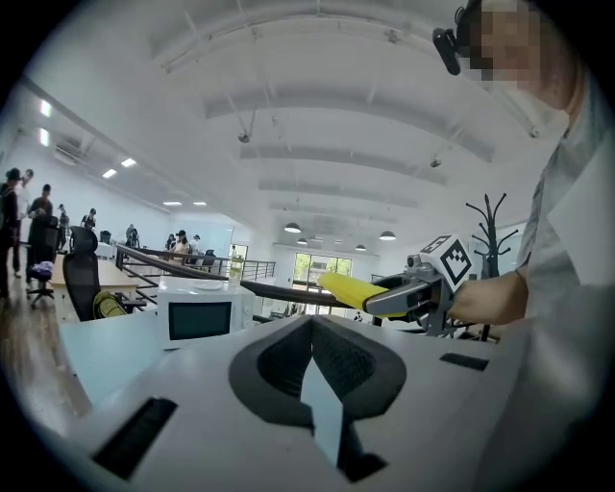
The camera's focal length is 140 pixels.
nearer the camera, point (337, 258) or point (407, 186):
point (407, 186)
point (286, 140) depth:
2.8 meters
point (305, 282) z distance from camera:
6.5 meters
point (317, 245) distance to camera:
6.7 meters
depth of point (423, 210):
4.5 meters
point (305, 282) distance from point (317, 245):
1.8 meters
